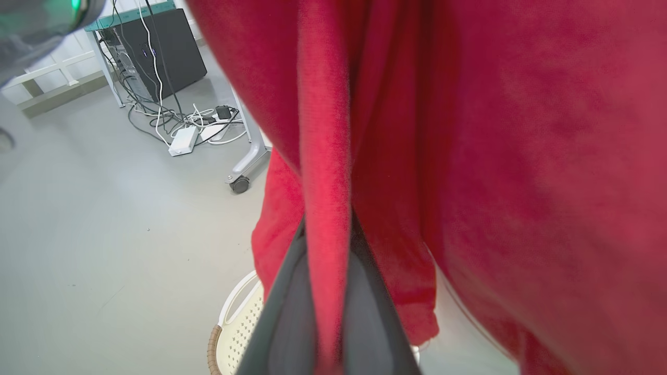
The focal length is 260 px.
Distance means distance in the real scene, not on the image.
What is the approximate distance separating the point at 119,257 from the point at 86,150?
90.5cm

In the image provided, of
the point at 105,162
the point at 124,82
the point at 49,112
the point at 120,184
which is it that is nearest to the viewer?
the point at 120,184

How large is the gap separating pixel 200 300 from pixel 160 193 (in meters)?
0.516

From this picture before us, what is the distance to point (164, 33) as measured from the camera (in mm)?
1608

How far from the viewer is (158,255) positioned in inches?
28.36

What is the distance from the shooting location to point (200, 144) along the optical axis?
117.5 cm

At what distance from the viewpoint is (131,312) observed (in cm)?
59.7

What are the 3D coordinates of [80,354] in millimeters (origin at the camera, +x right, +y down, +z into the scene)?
(-556, 376, 526)

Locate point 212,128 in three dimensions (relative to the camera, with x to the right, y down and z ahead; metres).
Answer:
(-0.575, -0.275, 1.231)

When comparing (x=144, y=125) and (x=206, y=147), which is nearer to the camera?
(x=206, y=147)

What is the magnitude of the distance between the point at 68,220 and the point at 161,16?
1383 millimetres

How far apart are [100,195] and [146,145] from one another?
1.169 feet

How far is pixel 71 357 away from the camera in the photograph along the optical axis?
20.48 inches

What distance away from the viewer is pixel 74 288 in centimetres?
65.6

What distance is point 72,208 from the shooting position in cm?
91.5

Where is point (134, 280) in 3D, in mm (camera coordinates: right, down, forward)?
(-525, 254, 665)

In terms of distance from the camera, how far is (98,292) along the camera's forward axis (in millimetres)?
645

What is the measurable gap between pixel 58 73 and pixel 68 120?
643 mm

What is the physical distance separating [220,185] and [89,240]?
0.433 metres

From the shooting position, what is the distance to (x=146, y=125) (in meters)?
1.384

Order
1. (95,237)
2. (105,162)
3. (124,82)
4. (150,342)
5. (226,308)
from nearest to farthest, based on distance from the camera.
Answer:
(226,308)
(150,342)
(95,237)
(105,162)
(124,82)

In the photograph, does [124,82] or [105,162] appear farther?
[124,82]

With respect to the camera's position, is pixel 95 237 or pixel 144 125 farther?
pixel 144 125
